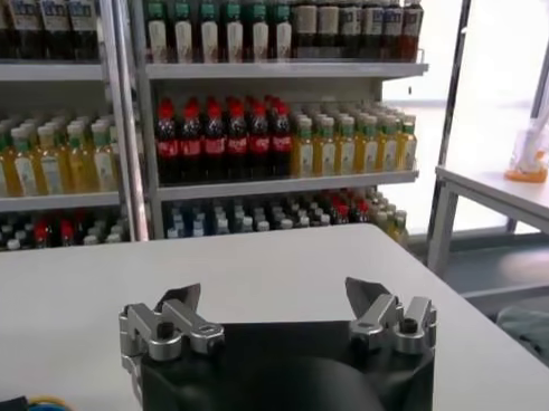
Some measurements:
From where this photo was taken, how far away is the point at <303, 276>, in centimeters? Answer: ~52.3 cm
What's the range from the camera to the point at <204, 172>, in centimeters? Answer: ~116.6 cm
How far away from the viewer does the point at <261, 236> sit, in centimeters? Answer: ~64.3 cm
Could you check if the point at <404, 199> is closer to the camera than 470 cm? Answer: Yes
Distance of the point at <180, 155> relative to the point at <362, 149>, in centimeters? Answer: ~59.0 cm
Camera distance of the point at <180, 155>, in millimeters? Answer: ~1132 mm
